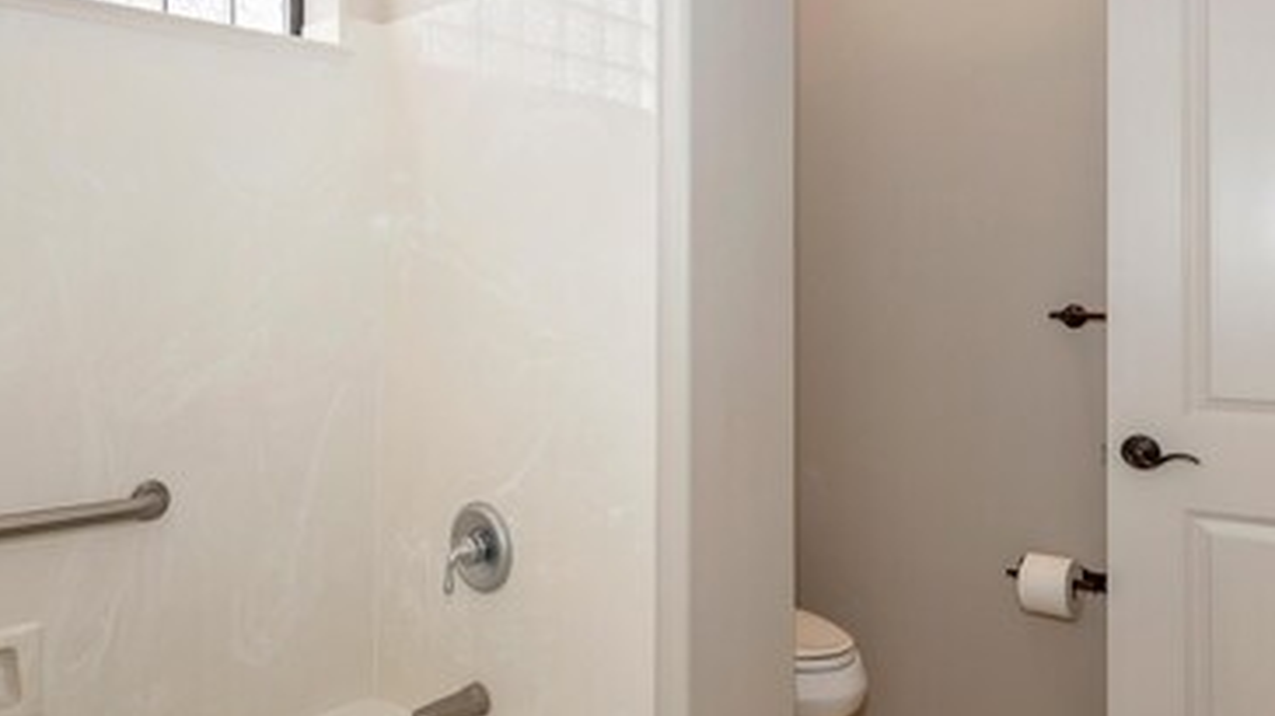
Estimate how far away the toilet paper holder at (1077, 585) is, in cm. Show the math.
Endpoints: (1006, 569), (1107, 587)
Actual size ~ 21.1 cm
Size in the image = sqrt((1107 - 1006)**2 + (587 - 569)**2) = 103 px
Focal length ~ 1030 px
Depth = focal length * actual size / size in the image = 1030 * 21.1 / 103 = 211.0 cm
